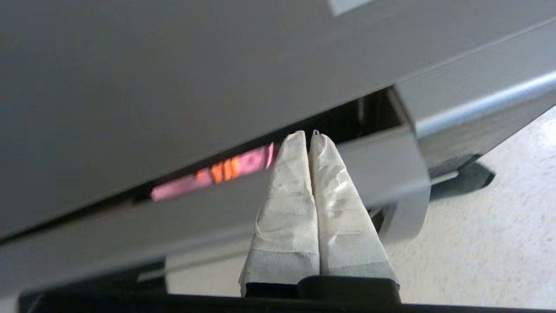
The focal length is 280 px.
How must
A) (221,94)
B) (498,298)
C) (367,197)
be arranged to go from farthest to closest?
1. (498,298)
2. (221,94)
3. (367,197)

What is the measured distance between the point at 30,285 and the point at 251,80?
0.688ft

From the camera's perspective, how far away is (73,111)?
231mm

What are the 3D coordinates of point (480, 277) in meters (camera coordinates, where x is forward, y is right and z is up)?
(0.339, 0.247, -0.147)

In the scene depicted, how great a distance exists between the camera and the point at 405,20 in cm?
17.0

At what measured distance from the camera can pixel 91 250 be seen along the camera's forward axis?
7.38 inches

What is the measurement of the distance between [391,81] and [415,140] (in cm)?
3.8

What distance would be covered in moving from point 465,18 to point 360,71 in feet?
0.214

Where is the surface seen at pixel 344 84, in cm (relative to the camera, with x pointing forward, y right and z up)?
(17.1, 4.0, 4.5)

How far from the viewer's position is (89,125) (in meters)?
0.222

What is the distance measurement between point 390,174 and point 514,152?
33.2 cm

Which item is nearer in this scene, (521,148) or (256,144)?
(256,144)

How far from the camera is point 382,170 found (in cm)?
14.7

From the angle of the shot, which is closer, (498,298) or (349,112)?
(349,112)

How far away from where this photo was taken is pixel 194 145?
189mm

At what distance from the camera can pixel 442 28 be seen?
0.161m

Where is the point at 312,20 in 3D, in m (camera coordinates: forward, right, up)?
(0.190, 0.022, 0.093)

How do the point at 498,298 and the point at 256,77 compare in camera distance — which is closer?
the point at 256,77

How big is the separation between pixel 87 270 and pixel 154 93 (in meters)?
0.131

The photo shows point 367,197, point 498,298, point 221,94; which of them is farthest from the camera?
point 498,298

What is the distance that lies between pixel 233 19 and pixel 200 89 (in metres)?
0.060

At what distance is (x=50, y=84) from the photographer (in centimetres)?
24.9

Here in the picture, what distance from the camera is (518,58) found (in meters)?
0.145
